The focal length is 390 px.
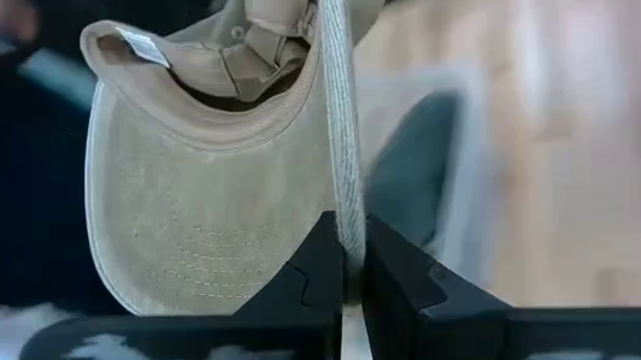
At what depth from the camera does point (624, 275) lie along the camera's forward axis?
0.334 m

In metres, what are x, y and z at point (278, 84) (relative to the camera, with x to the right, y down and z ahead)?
(-0.021, -0.047, 0.193)

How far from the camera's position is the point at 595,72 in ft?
1.297

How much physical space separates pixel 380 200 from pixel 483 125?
0.669 feet

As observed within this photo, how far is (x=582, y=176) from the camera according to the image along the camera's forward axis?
371 mm

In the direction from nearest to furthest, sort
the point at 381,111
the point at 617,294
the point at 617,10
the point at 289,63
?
the point at 289,63 < the point at 617,294 < the point at 617,10 < the point at 381,111

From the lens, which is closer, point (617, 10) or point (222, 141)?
point (222, 141)

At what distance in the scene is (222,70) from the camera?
0.195 m

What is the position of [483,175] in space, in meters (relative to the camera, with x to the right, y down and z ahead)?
(0.182, -0.006, 0.437)

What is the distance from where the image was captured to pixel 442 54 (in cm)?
52.4

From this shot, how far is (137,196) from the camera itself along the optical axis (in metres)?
0.192

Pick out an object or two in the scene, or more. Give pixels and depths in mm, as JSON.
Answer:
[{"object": "beige fabric cap", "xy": [194, 181], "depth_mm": 192}]

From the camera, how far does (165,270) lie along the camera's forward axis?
0.592ft

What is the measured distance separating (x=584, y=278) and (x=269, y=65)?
1.111 ft

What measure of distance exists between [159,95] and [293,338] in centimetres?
19.0

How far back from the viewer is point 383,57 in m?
0.592

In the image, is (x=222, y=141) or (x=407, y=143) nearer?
(x=222, y=141)

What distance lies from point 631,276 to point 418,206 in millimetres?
195
